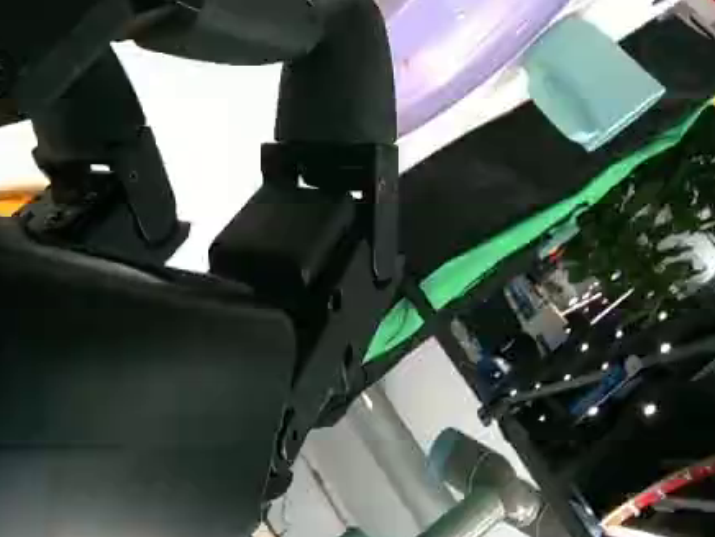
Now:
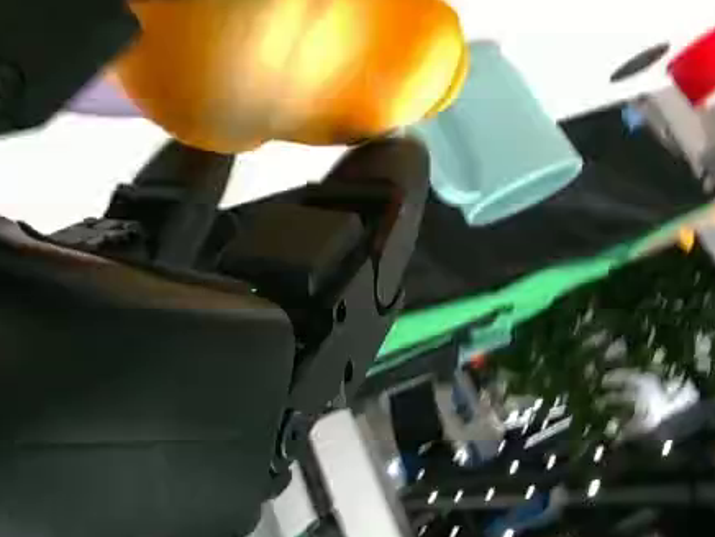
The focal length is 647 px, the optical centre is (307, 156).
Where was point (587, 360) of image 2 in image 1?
[639, 233]
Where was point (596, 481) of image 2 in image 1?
[665, 343]
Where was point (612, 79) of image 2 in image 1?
[654, 3]
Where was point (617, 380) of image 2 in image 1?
[670, 244]
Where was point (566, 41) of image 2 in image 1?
out of view
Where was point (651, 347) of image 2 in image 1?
[697, 206]
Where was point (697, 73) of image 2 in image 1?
out of view
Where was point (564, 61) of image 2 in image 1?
[621, 6]
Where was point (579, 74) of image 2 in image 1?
[630, 9]
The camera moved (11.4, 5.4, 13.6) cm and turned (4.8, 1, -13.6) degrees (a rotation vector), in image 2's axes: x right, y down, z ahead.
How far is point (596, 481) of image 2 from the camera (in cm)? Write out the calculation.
In image 1: (665, 343)
Lens distortion: small
With the camera's turn undone = (665, 343) rotated by (-4.8, -1, 13.6) degrees = (601, 482)
Shift in x = 601 - 596 = 5 px, too small to triangulate
Estimated depth ~ 447.4 cm
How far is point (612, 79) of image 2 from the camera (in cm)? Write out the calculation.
In image 1: (654, 3)
Lens distortion: small
With the camera's turn undone = (654, 3) rotated by (-4.8, -1, 13.6) degrees = (655, 142)
Shift in y = 142 - 79 = 63 px
Pixels from centre = 142 - 156 = -14 px
Depth = (focal length * move down - pixels from centre * move ahead) / shift = (647 * 5.4 - (-14) * 13.6) / 63 = (3493.8 - (-190.4)) / 63 = 3684.2 / 63 = 58.5 cm
